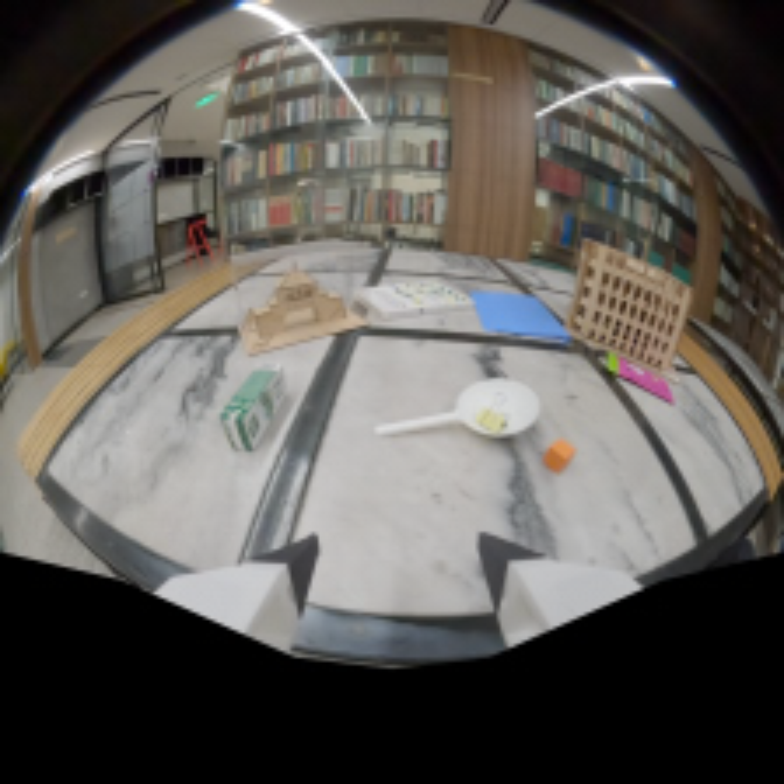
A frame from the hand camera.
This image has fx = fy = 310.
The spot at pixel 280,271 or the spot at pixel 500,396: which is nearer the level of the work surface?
the spot at pixel 500,396
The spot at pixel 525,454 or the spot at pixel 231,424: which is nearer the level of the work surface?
the spot at pixel 525,454
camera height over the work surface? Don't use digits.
twenty-seven centimetres
